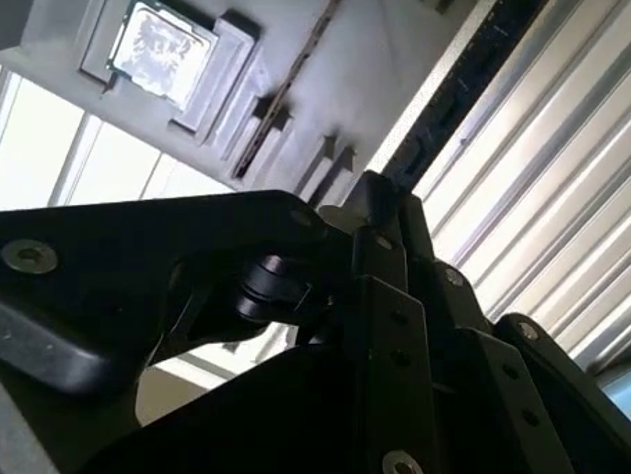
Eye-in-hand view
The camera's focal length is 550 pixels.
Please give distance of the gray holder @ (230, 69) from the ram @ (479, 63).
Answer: 129mm
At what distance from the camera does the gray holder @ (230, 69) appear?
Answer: 239mm
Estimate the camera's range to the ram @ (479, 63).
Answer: 141mm
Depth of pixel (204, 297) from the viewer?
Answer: 97mm
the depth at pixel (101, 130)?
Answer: 276mm
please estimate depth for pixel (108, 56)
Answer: 240mm
